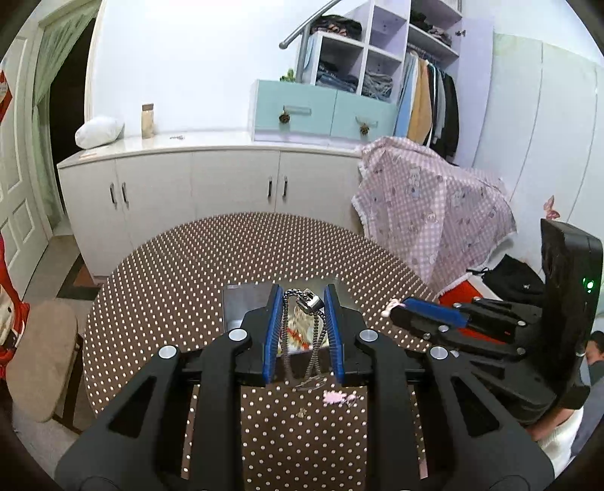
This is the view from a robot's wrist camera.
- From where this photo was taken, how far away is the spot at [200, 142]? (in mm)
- Looks like 885 millimeters.
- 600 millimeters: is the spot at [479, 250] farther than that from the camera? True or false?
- true
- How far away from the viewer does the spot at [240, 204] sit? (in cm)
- 102.0 centimeters, roughly.
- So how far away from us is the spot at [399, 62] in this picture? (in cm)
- The spot at [399, 62] sits about 93.9 centimeters away.
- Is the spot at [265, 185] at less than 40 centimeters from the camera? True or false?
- false
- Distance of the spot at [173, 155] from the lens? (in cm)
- About 81.2 centimeters.
